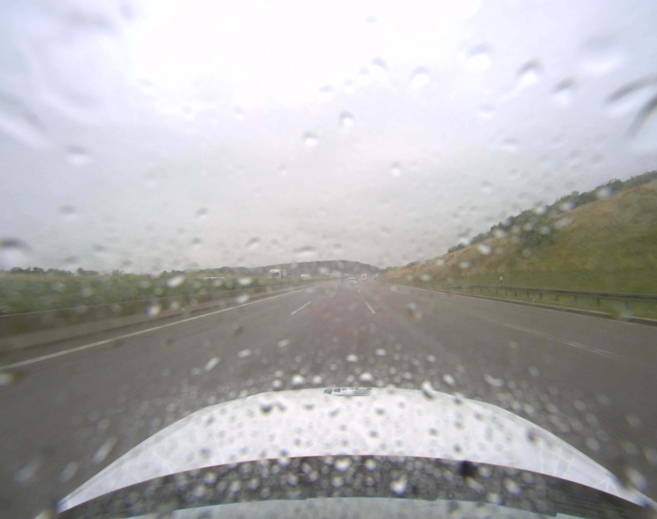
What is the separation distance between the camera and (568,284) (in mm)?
18057

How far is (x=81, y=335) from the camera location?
8320 millimetres

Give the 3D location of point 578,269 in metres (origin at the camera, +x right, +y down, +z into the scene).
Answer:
(16.61, 0.65, 18.77)

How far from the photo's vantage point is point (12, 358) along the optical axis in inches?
242

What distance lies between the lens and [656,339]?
629 cm

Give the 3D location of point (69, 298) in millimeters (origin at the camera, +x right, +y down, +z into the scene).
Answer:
(-7486, 1131, 8944)

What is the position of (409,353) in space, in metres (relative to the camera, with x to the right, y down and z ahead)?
(1.63, 1.86, 5.75)

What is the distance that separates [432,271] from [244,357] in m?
54.9

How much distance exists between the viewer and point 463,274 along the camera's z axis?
37.7 m

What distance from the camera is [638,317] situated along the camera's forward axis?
366 inches

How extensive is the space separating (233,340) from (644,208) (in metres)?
27.6

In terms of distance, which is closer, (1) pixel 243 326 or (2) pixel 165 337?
(2) pixel 165 337

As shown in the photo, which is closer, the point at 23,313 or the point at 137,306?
the point at 23,313

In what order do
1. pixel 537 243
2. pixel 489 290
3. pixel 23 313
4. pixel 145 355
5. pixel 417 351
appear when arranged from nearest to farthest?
pixel 417 351
pixel 145 355
pixel 23 313
pixel 489 290
pixel 537 243

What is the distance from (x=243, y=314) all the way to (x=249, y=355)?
23.0ft

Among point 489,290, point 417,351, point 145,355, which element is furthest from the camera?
point 489,290

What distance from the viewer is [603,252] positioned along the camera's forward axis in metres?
18.2

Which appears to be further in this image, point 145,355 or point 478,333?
point 478,333

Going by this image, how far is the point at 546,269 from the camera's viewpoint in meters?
21.9

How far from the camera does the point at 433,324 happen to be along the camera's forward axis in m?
8.99

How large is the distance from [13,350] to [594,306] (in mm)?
19212

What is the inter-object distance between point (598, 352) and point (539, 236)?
28302mm

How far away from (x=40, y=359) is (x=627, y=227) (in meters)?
29.2
